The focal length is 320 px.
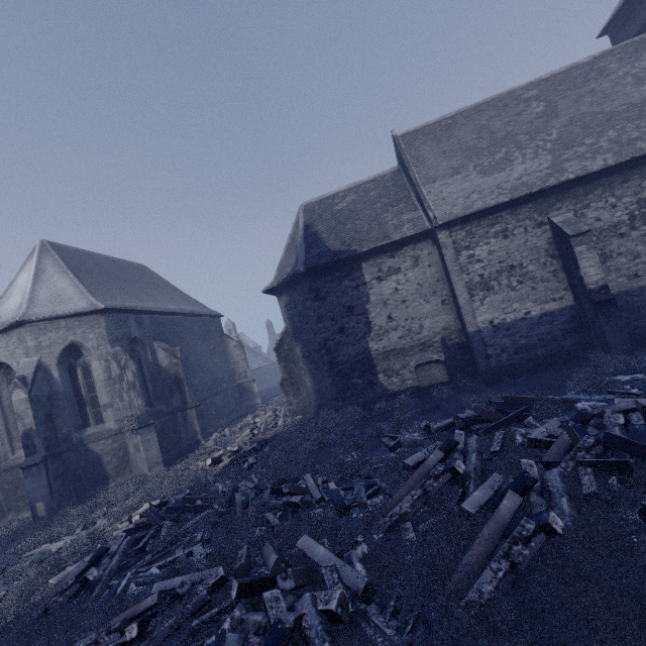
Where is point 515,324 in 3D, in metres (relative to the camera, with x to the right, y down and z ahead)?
(7.76, 0.06, 13.03)

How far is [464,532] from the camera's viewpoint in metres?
4.59

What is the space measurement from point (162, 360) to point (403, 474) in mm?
14262

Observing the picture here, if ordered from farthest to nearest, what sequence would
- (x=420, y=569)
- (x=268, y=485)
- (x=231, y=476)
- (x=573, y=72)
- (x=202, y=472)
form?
(x=573, y=72) → (x=202, y=472) → (x=231, y=476) → (x=268, y=485) → (x=420, y=569)

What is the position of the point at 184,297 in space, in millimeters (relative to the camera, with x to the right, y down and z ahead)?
(-9648, -1789, 22453)

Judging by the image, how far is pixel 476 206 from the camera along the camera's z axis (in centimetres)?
1311

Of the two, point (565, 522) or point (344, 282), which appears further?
point (344, 282)

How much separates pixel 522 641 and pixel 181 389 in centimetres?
1622

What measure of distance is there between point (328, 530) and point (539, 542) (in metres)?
3.27

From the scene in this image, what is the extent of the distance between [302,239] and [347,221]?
249 centimetres

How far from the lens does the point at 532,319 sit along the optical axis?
42.3 feet

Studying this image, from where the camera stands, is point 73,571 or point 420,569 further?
point 73,571

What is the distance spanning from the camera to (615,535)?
12.0ft

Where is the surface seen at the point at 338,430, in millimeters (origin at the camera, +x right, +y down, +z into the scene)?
(559, 3838, 11531)

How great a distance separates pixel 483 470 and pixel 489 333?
847cm

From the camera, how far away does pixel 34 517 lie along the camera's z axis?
11062mm

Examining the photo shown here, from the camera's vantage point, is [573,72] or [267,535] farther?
[573,72]

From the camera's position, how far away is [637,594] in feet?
10.2

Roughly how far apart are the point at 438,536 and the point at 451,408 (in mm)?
7557

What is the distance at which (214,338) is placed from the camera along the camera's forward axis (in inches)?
885

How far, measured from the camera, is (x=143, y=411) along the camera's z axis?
13539mm

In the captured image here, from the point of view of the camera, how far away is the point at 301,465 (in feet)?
29.9

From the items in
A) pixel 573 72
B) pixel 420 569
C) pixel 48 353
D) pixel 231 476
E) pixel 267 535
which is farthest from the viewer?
pixel 573 72
